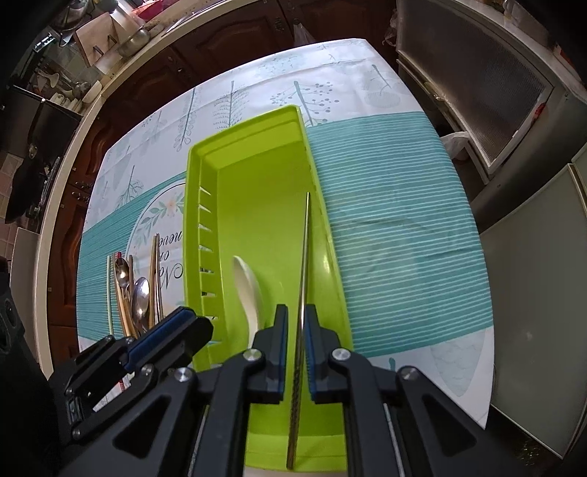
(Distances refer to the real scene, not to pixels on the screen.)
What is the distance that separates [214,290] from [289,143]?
0.162 m

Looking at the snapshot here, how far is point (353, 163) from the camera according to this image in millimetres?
195

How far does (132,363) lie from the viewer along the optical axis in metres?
0.090

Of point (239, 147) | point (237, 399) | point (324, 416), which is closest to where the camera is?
point (237, 399)

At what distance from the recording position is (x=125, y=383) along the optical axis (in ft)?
0.715

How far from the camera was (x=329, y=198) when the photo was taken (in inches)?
7.61

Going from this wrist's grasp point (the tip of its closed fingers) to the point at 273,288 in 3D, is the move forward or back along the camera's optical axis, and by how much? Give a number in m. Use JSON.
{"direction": "forward", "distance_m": 0.057}

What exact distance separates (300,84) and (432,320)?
1.026 ft

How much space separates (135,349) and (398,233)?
0.203 meters

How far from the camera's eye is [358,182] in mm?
189

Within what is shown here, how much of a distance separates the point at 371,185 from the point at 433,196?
59 millimetres

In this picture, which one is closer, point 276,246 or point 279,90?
point 276,246

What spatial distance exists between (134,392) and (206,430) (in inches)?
2.43

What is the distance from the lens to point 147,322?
21.6 cm

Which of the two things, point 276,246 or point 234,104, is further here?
point 234,104

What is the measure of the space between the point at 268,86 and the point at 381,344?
0.347 meters

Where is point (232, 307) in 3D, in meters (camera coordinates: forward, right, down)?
(0.192, -0.056, 0.049)

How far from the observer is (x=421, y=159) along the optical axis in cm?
17.7

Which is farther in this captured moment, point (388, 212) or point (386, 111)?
point (386, 111)

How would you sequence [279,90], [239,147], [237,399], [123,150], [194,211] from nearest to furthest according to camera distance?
[237,399] < [194,211] < [239,147] < [279,90] < [123,150]

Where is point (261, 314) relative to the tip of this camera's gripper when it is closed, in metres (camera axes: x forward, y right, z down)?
(0.044, -0.027, 0.012)

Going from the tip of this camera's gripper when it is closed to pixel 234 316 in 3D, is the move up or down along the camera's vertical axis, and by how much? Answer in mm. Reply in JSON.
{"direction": "down", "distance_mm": 20}

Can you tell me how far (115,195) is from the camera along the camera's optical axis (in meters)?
0.314

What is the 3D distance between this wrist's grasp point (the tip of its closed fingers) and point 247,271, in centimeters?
6.4

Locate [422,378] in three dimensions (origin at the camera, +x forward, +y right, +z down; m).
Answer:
(0.061, 0.046, 0.045)

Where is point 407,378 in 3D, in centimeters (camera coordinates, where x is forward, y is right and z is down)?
(6.4, 4.0, 4.5)

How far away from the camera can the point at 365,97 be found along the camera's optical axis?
8.27 inches
